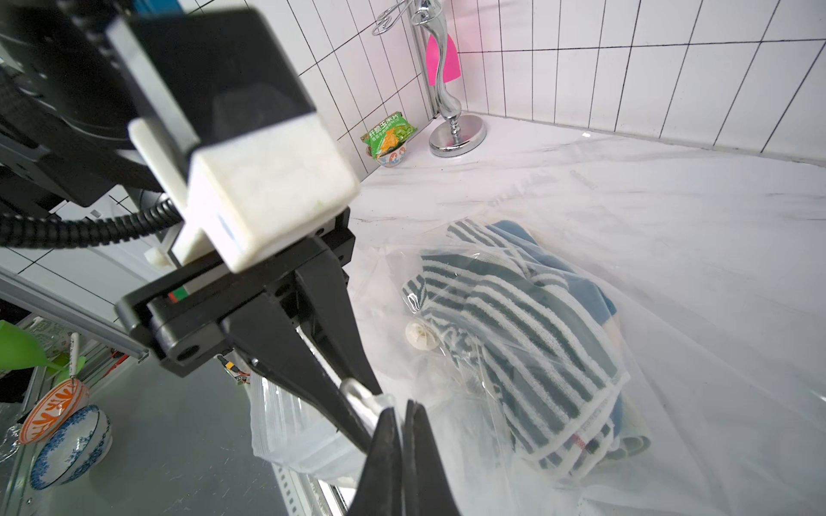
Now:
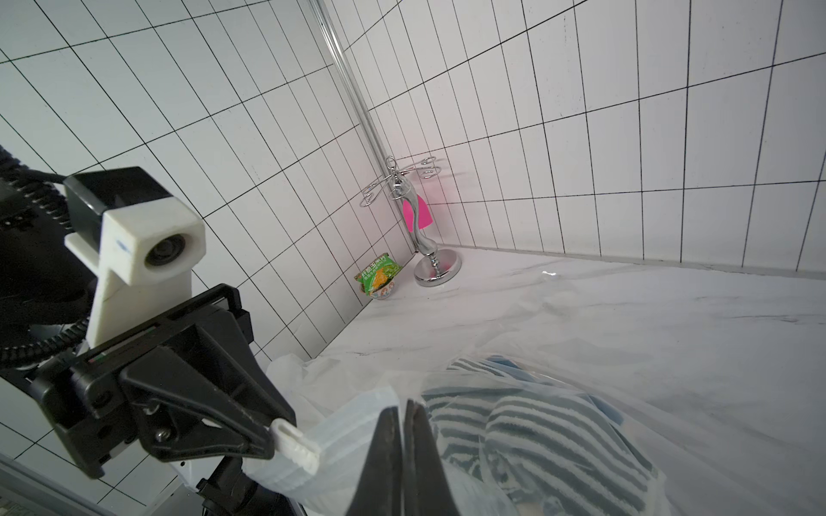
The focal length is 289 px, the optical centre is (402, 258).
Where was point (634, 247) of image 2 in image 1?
[708, 128]
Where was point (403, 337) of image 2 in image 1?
[410, 207]
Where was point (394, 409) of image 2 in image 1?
on the gripper
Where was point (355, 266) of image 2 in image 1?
[363, 125]
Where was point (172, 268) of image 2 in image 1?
moved
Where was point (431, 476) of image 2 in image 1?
on the gripper
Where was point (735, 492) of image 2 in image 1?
[737, 384]
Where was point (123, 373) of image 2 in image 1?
moved
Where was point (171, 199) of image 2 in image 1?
moved
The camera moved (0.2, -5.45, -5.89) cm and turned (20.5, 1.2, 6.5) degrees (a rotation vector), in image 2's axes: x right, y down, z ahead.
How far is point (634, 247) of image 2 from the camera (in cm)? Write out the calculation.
Same point in image 1: (708, 128)
Lens distortion: small, but non-square pixels can throw off triangulation
Depth by eye ≈ 59.3 cm
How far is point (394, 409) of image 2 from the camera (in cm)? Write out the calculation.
Same point in image 1: it moves with the camera, so can't triangulate
Depth by eye ≈ 9.0 cm
